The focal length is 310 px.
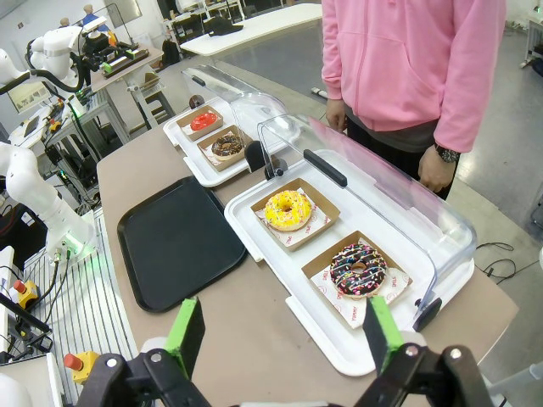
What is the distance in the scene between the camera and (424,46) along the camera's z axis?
0.454m

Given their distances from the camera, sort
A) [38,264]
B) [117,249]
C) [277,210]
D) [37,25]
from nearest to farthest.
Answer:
[277,210] → [117,249] → [38,264] → [37,25]

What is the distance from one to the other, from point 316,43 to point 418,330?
3.956 meters

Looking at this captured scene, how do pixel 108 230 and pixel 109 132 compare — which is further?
pixel 109 132

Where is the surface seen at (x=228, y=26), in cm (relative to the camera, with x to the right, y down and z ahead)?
(-29.3, -124.2, 180.1)

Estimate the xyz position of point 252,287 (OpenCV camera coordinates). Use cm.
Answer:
(-3.6, 14.2, 54.8)

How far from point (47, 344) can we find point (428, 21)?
4.026 feet

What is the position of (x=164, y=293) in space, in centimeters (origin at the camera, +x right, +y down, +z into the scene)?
(-22.0, 17.1, 58.3)

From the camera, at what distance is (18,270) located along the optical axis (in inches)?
61.09

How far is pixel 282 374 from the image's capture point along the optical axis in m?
0.430

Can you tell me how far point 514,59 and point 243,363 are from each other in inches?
160.12

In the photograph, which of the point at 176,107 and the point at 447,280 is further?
the point at 176,107

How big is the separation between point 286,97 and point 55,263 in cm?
236.0

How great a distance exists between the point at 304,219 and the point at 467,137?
1.163 feet

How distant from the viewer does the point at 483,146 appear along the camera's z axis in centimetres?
171.4

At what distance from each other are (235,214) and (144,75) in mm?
1864

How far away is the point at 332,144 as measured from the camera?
0.527 meters

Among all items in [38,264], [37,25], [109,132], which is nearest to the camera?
[38,264]

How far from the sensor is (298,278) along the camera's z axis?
53.1 cm

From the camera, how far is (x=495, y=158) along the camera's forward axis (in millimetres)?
1616

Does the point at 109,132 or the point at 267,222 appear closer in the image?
the point at 267,222

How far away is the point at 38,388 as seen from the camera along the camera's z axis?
540mm

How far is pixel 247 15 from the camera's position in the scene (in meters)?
4.268
